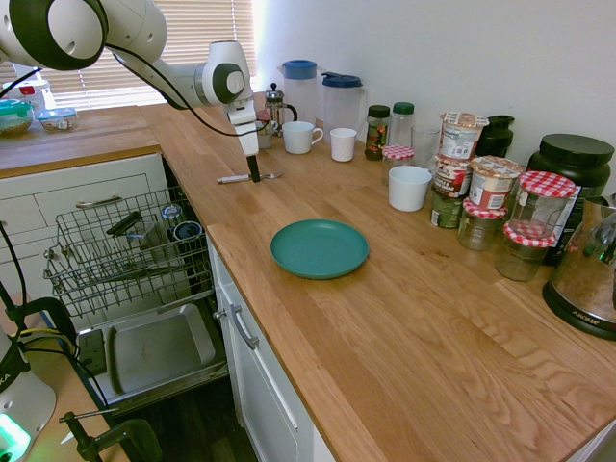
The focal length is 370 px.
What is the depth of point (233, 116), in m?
0.882
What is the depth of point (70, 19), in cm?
43.9
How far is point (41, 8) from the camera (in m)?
0.418
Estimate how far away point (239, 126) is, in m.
0.893
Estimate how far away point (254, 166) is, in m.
0.985
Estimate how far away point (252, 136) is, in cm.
89.9
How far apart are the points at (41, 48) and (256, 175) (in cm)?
59.6
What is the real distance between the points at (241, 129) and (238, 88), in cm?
9.4
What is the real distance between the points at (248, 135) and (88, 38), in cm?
45.3
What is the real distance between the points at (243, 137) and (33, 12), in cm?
50.4
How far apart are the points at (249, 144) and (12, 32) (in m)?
0.516
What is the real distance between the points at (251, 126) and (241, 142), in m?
0.047
